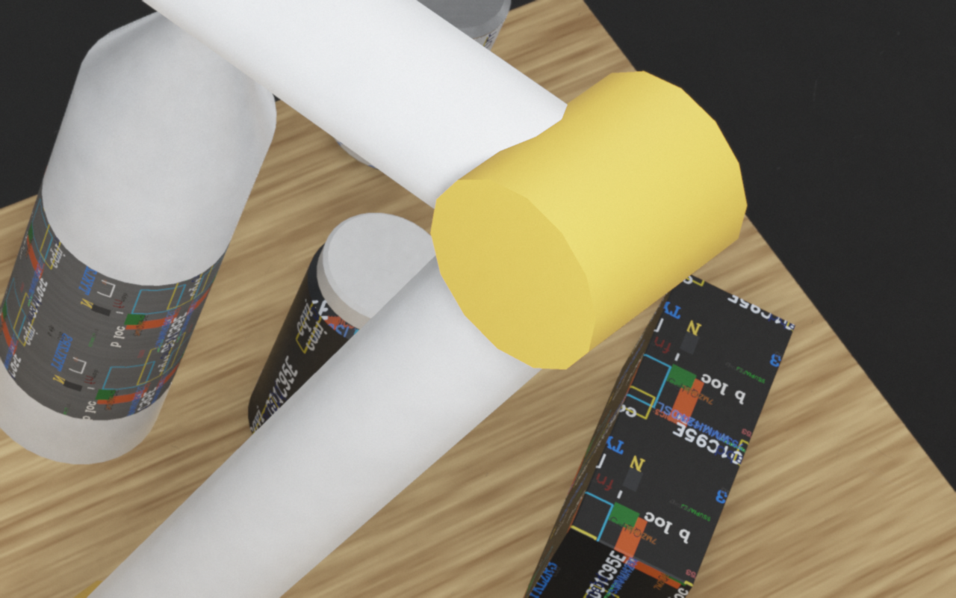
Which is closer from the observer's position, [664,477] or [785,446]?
[664,477]

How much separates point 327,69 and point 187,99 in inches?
17.13

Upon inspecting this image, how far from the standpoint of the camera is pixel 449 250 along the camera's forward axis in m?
1.127

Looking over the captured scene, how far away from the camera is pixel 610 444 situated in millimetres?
1749

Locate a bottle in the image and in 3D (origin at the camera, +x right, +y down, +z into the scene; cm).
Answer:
[126, 239], at (-15.2, -2.6, 162.2)

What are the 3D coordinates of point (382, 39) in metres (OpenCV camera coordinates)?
(-0.029, -0.079, 1.137)

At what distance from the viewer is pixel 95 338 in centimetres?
168.5

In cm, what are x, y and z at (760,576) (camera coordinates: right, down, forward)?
(14.0, 13.7, 184.9)

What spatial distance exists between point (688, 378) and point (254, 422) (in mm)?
209

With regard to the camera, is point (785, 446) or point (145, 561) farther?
point (785, 446)

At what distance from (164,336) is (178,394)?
0.120m

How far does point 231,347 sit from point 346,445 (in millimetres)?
600

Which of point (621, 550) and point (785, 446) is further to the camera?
point (785, 446)

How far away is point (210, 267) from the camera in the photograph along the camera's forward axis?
5.465 feet

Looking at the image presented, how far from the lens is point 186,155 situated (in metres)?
1.581

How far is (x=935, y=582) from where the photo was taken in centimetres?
187.7

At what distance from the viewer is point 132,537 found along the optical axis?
175.9cm

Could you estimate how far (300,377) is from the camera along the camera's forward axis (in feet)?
5.719
